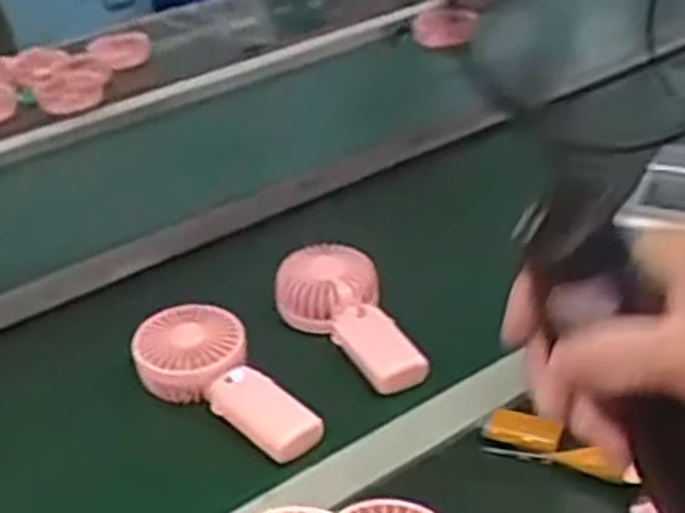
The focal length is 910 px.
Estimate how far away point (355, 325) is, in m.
0.746
